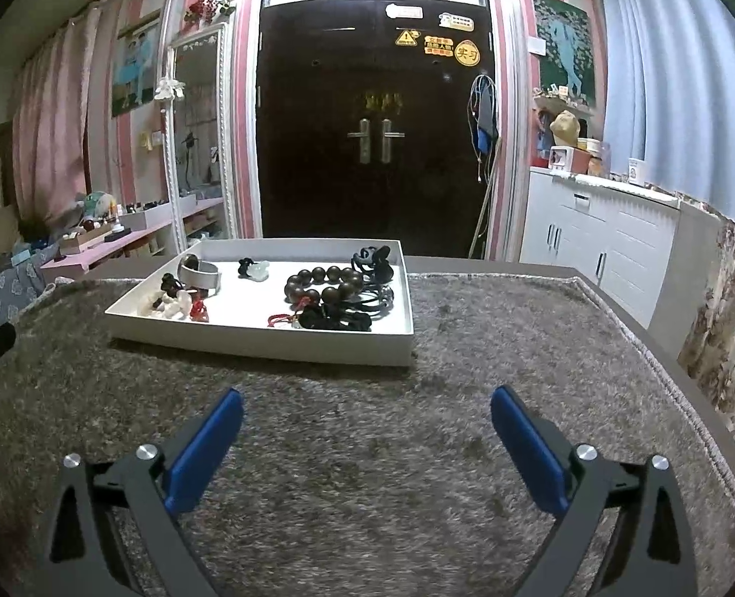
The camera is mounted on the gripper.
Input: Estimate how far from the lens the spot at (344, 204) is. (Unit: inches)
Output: About 71.8 inches
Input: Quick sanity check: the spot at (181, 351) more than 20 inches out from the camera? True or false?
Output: False
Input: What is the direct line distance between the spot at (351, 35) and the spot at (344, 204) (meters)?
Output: About 1.103 meters
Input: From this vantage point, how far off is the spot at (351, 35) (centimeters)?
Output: About 133.4 centimeters
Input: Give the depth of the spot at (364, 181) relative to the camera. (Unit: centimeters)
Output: About 175.1 centimeters
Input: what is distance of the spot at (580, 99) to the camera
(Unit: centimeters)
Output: About 113.1 centimeters
